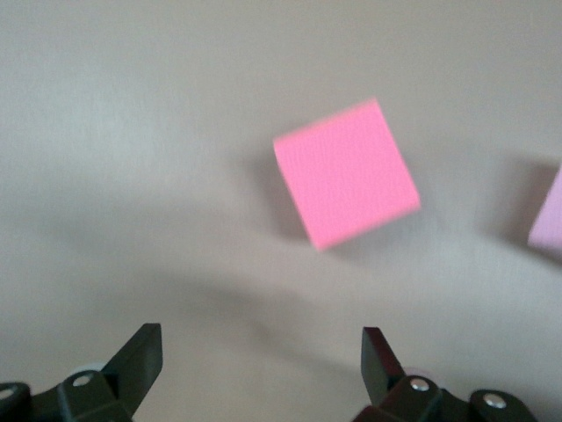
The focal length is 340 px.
For pointing straight at the pale pink block @ [545, 236], is the needed shift up or down in the camera frame?
[A] up [B] down
-> A
How far apart sideways are the gripper tips and the pale pink block @ [545, 236], and in what direction?
[A] left: 0.183 m [B] right: 0.183 m
-> B
how far away is the pale pink block @ [545, 236] from the camera in this shot
[A] 0.069 m [B] 0.124 m [C] 0.222 m [D] 0.398 m
-> C
